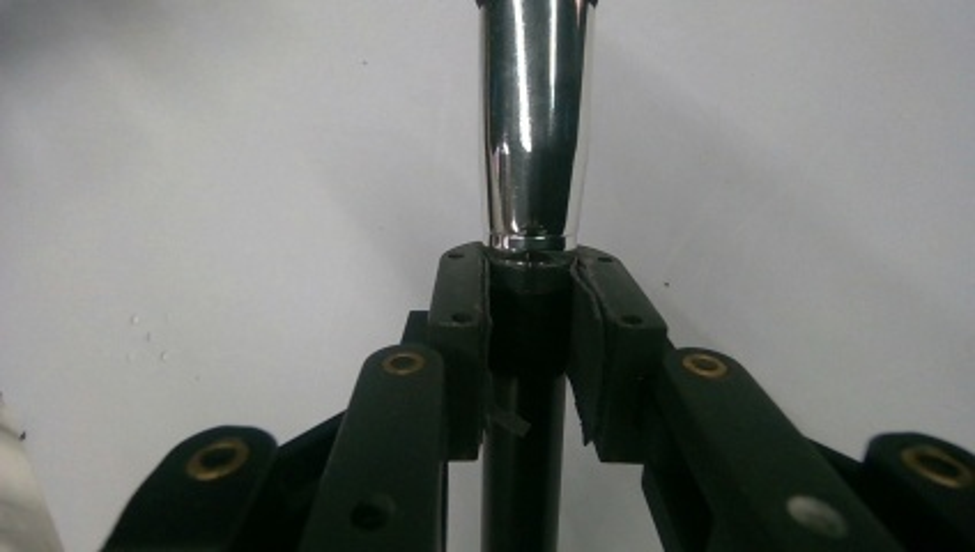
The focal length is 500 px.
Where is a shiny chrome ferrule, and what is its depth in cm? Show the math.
Position in the image: (536, 35)
Edge pixels: (484, 126), (587, 126)
Apparent size = 587 − 484 = 103 px
Actual size ≈ 1.6 cm
Distance from the camera = focal length × actual size / apparent size = 500 × 1.6 / 103 = 7.8 cm
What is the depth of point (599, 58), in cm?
19.2
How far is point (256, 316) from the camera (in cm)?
17.8
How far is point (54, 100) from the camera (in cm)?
24.2
